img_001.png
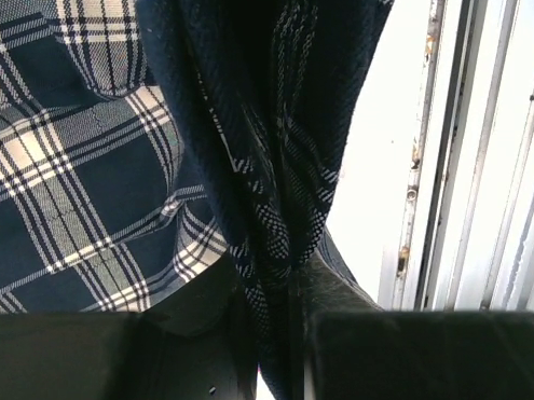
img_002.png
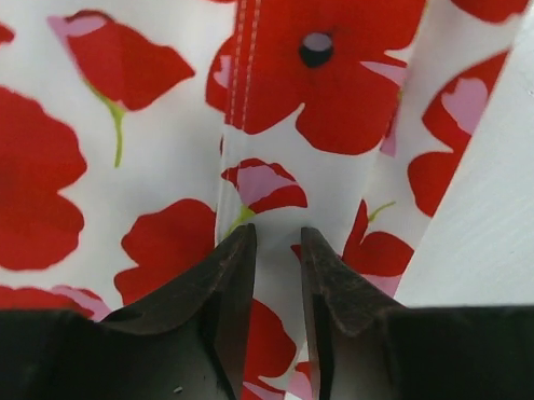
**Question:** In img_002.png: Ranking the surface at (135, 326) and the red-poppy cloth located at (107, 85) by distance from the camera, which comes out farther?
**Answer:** The red-poppy cloth located at (107, 85).

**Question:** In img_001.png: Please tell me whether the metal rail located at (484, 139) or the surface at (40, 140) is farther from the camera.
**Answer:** The metal rail located at (484, 139).

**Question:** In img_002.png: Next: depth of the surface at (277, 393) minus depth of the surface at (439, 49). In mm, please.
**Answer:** 60 mm.

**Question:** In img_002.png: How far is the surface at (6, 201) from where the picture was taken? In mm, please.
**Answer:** 149 mm.

